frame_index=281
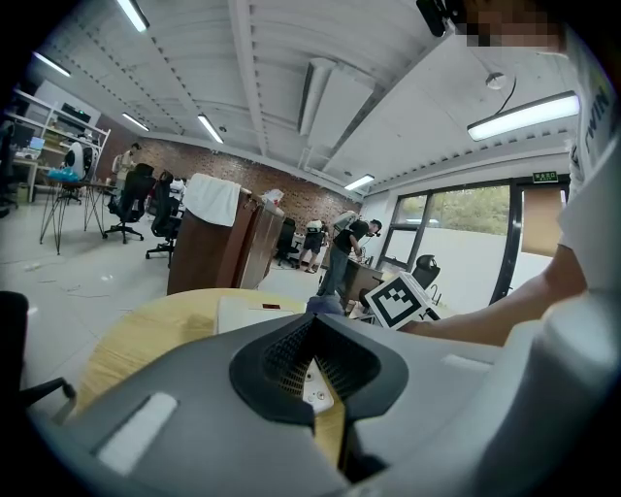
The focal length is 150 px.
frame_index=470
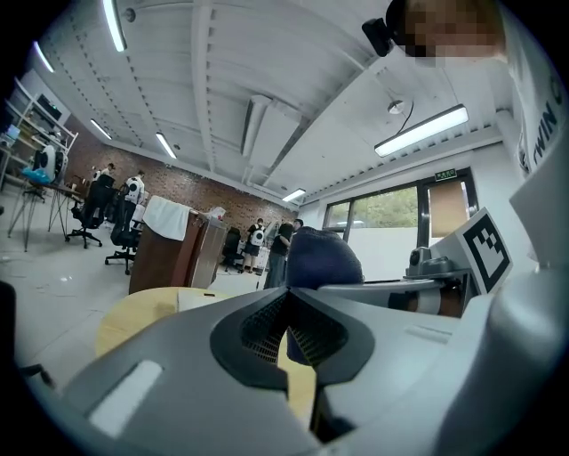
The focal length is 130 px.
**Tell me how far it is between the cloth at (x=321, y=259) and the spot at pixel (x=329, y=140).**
~8.3 feet

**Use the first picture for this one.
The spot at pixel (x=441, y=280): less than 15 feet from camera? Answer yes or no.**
yes

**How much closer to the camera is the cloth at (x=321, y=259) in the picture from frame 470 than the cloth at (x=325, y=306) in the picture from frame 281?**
0.5 feet

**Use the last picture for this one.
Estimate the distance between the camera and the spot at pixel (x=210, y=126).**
~7.3 feet

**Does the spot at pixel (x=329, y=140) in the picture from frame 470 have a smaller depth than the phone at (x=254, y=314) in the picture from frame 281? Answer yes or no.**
no

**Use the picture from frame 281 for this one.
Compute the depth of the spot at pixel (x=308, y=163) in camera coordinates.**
~12.2 feet

